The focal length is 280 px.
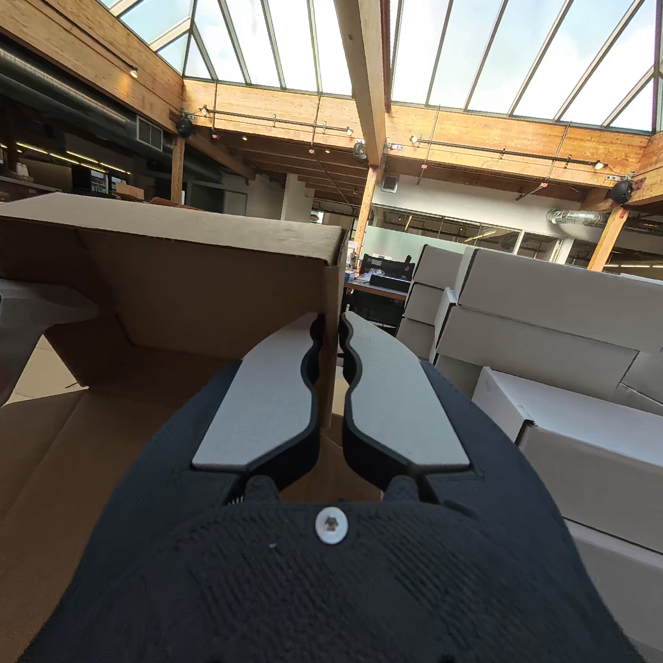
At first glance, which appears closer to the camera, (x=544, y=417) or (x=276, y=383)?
(x=276, y=383)

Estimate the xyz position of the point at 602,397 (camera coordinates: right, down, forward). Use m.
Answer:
(0.243, 0.060, 0.250)

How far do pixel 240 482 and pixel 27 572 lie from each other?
0.141 meters

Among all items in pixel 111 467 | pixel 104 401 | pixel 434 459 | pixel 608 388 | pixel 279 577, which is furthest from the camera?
pixel 608 388

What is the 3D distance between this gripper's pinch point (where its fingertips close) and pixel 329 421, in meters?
0.068

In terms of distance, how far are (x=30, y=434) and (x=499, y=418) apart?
29.0cm

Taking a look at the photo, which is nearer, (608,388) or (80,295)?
(80,295)

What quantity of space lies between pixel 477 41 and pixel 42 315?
6.850 m

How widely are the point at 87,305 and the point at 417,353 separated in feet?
1.291

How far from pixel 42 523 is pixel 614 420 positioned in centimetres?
34.3

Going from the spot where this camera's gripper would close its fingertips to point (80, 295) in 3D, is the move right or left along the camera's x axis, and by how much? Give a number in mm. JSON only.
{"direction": "left", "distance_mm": 138}

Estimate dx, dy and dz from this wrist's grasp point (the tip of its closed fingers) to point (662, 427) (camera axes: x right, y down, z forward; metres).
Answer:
(0.242, 0.078, 0.059)

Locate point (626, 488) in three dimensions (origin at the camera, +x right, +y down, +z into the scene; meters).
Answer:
(0.166, 0.088, 0.156)

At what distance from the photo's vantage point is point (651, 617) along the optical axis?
0.158 meters

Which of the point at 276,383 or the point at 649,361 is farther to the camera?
the point at 649,361

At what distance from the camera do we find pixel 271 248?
0.101 meters

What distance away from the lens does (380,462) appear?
0.224 ft

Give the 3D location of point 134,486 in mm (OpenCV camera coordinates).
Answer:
(-42, 33, 59)

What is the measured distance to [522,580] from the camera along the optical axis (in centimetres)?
4.3

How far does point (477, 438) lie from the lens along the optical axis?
0.229 feet

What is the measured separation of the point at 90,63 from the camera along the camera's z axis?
4577mm

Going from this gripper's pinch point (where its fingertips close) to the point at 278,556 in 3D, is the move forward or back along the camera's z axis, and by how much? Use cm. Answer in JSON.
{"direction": "back", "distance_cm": 9.9}

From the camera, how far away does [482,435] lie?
7.0cm

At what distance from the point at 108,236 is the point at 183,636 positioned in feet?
0.555

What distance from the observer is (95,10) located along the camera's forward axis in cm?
448.2

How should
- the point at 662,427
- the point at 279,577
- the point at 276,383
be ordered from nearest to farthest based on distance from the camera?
1. the point at 279,577
2. the point at 276,383
3. the point at 662,427

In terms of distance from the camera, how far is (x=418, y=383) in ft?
0.281
